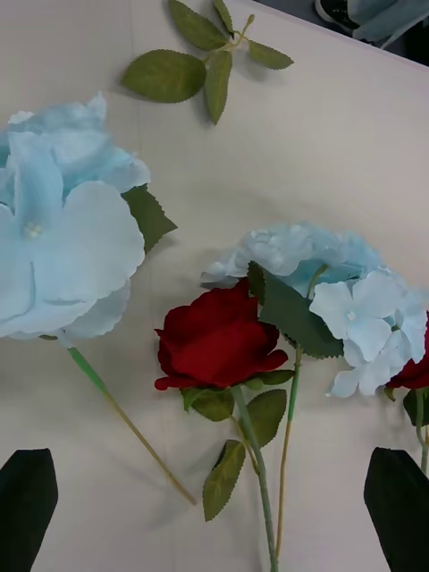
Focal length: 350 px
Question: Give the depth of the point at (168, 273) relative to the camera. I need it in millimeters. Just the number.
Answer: 270

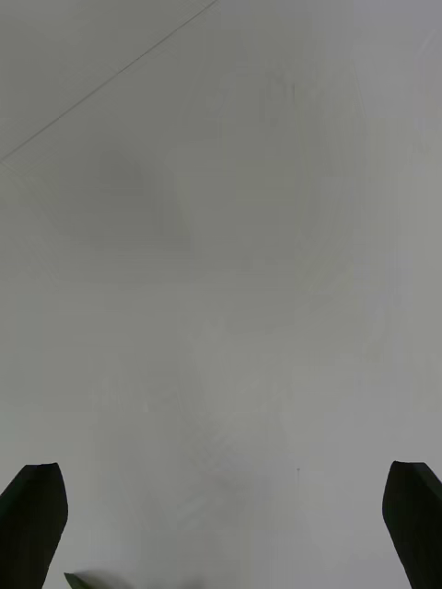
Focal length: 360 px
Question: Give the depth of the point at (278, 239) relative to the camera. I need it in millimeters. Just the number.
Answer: 221

